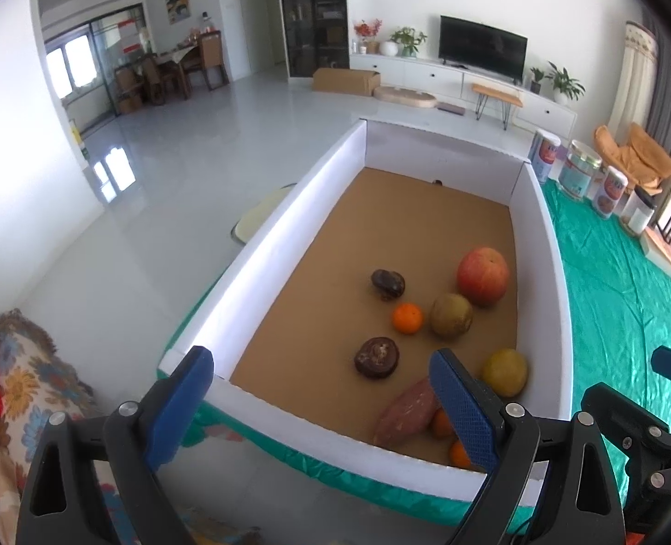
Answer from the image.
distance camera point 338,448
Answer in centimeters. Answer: About 13.0 cm
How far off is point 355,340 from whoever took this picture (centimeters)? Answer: About 28.3 cm
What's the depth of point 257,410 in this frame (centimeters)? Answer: About 14.3 cm
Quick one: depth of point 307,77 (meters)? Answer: About 2.642 m
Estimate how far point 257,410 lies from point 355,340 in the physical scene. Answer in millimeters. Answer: About 154 mm
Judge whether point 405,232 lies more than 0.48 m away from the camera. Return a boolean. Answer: False
